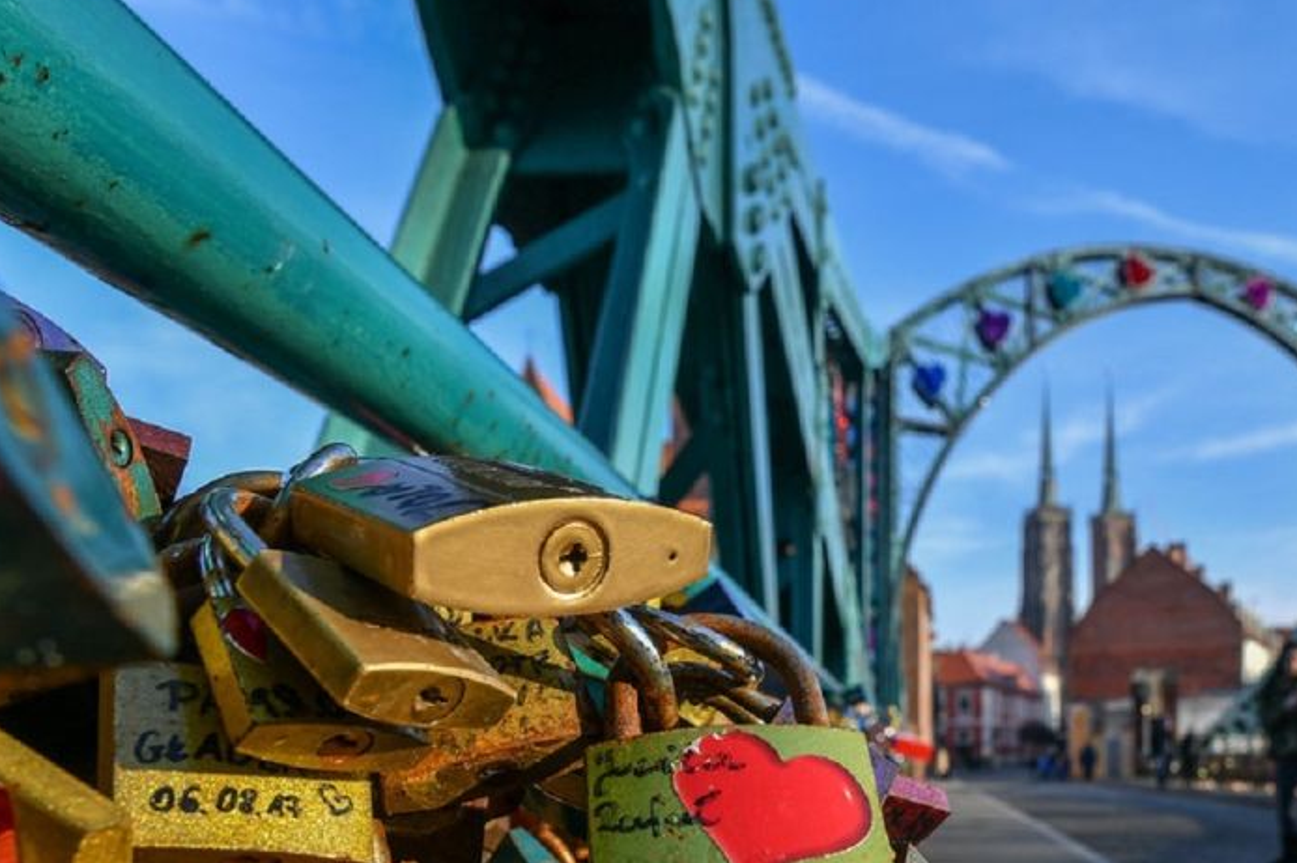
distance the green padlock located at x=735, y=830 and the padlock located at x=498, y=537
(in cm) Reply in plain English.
Estimated: 6.6 cm.
